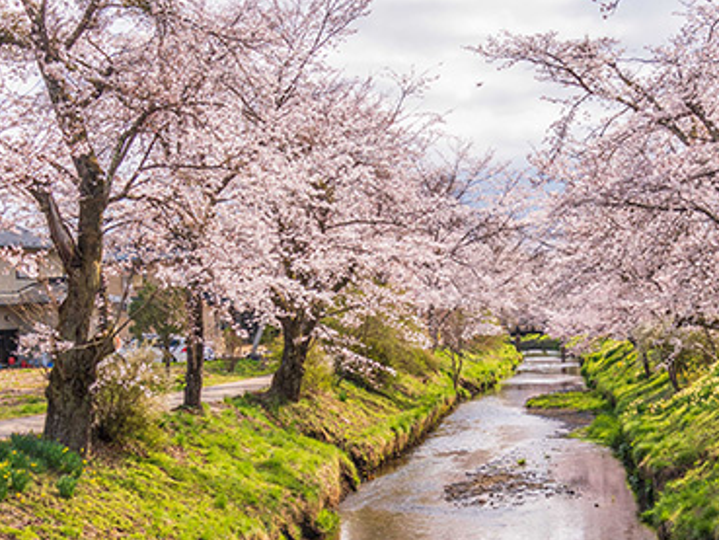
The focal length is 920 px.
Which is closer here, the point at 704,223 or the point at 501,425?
the point at 704,223

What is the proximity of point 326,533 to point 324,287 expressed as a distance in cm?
816

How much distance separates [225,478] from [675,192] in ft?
32.7

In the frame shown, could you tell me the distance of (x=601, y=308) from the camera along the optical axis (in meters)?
33.3

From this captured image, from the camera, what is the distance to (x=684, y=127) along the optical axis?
58.5 ft

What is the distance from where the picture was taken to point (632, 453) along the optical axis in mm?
24103

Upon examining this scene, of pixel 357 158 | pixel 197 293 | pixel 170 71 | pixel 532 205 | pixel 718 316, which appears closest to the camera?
pixel 170 71

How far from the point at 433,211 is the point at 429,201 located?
50 cm

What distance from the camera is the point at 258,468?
64.4 feet

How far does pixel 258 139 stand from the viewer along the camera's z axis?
58.0 ft

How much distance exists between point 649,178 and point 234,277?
7.88 m

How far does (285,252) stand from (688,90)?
36.3ft

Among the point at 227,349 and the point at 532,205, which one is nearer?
the point at 532,205

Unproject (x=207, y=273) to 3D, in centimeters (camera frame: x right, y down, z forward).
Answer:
(-274, 9, 1742)

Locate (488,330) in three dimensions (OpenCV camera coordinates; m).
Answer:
(7.70, 3.62, 54.51)

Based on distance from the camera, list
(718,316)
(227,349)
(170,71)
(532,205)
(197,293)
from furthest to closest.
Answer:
(227,349) > (532,205) > (718,316) > (197,293) > (170,71)

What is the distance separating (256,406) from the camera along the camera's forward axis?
941 inches

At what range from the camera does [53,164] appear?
48.1 ft

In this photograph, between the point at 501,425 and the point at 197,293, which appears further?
the point at 501,425

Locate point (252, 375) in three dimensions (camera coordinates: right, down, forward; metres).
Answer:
(-4.16, 4.18, 37.09)

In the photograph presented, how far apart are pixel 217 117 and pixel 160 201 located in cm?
174

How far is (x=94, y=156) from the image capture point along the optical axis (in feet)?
50.9

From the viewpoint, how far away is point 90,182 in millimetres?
15871
